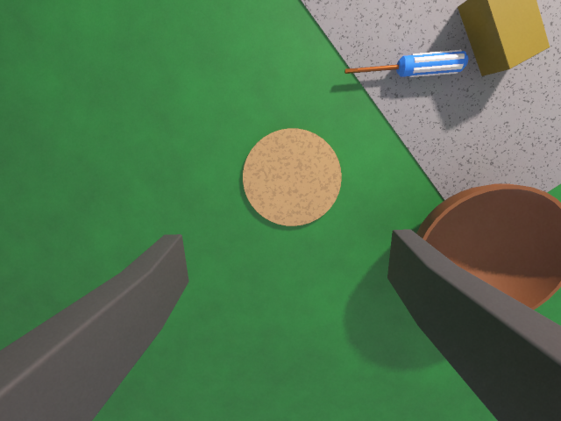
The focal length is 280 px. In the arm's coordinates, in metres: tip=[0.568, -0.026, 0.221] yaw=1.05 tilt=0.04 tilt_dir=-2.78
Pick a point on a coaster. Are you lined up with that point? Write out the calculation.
Coaster: at (292, 177)
Going straight down, the gripper lands at: (291, 178)
Offset right in the image ≈ 0.001 m
Offset up in the image ≈ 0.000 m
Image right, in the arm's axes = (cos(yaw), sin(yaw)) = (cos(1.05), sin(1.05)) = (0.498, 0.867)
Image up, in the arm's axes = (-sin(yaw), cos(yaw)) = (-0.867, 0.498)
Move = offset right × image right + offset up × image up = 0.001 × (0.498, 0.867) + 0.000 × (-0.867, 0.498) = (0.000, 0.001) m
Target = tip + move = (0.568, -0.026) + (0.000, 0.001) = (0.568, -0.025) m
Distance to move = √(0.000² + 0.001²) = 0.001 m
Lined up (within 0.02 m)? 0.001 < 0.02, so yes
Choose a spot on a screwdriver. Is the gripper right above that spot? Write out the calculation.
Screwdriver: at (423, 64)
Going straight down, the gripper lands at: (291, 178)
Offset right in the image ≈ 0.106 m
Offset up in the image ≈ 0.091 m
Image right, in the arm's axes = (cos(yaw), sin(yaw)) = (cos(1.05), sin(1.05)) = (0.498, 0.867)
Image up, in the arm's axes = (-sin(yaw), cos(yaw)) = (-0.867, 0.498)
Move = offset right × image right + offset up × image up = 0.106 × (0.498, 0.867) + 0.091 × (-0.867, 0.498) = (-0.026, 0.137) m
Target = tip + move = (0.568, -0.026) + (-0.026, 0.137) = (0.542, 0.111) m
Distance to move = √((-0.026)² + 0.137²) = 0.139 m
Lined up (within 0.02 m)? 0.139 ≥ 0.02, so no
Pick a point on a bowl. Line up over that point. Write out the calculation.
Bowl: at (501, 239)
Going straight down, the gripper lands at: (291, 178)
Offset right in the image ≈ 0.200 m
Offset up in the image ≈ -0.062 m
Image right, in the arm's axes = (cos(yaw), sin(yaw)) = (cos(1.05), sin(1.05)) = (0.498, 0.867)
Image up, in the arm's axes = (-sin(yaw), cos(yaw)) = (-0.867, 0.498)
Move = offset right × image right + offset up × image up = 0.200 × (0.498, 0.867) + (-0.062) × (-0.867, 0.498) = (0.153, 0.143) m
Target = tip + move = (0.568, -0.026) + (0.153, 0.143) = (0.721, 0.117) m
Distance to move = √(0.153² + 0.143²) = 0.209 m
Lined up before the move (within 0.02 m)? 0.209 ≥ 0.02, so no
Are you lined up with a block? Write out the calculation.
Block: at (503, 32)
Going straight down, the gripper lands at: (291, 178)
Offset right in the image ≈ 0.151 m
Offset up in the image ≈ 0.106 m
Image right, in the arm's axes = (cos(yaw), sin(yaw)) = (cos(1.05), sin(1.05)) = (0.498, 0.867)
Image up, in the arm's axes = (-sin(yaw), cos(yaw)) = (-0.867, 0.498)
Move = offset right × image right + offset up × image up = 0.151 × (0.498, 0.867) + 0.106 × (-0.867, 0.498) = (-0.017, 0.184) m
Target = tip + move = (0.568, -0.026) + (-0.017, 0.184) = (0.551, 0.158) m
Distance to move = √((-0.017)² + 0.184²) = 0.185 m
Lined up (within 0.02 m)? 0.185 ≥ 0.02, so no
